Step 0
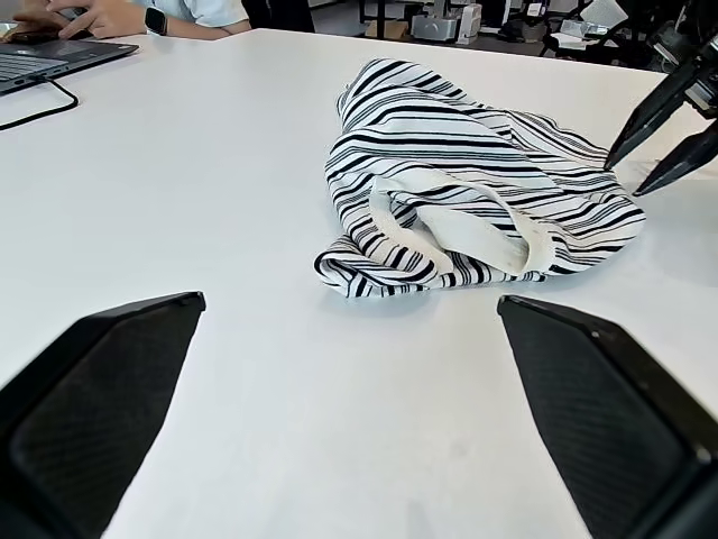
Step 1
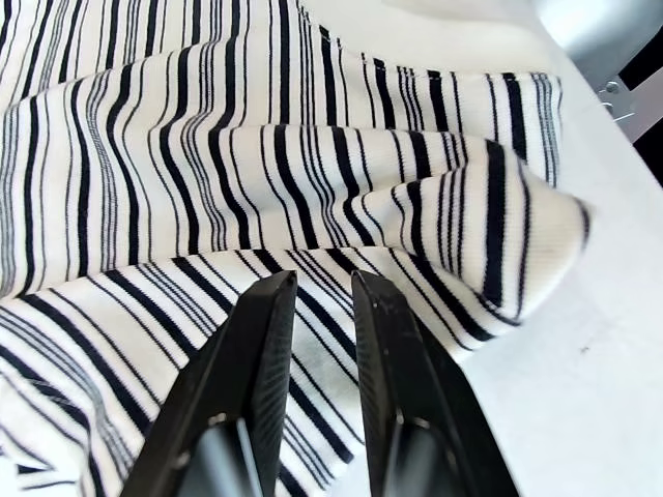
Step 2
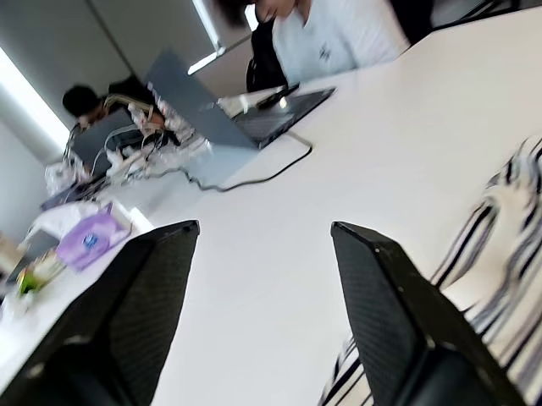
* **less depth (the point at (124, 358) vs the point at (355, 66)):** The point at (124, 358).
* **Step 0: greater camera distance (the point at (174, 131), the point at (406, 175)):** The point at (174, 131).
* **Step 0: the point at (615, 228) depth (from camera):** 237 millimeters.
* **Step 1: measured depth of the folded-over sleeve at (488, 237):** 106 millimeters.
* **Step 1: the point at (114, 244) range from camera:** 137 millimeters.
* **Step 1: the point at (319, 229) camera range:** 130 millimeters.
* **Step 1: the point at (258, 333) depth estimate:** 67 millimeters.
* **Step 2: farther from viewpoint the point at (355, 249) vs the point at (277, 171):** The point at (277, 171).
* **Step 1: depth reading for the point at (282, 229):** 133 millimeters.
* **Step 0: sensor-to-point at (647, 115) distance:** 233 millimeters.
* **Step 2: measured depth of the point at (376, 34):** 646 millimeters.
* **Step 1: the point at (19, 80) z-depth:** 158 millimeters.
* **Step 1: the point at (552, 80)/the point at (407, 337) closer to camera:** The point at (407, 337).
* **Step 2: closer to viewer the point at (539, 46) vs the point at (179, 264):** The point at (179, 264).
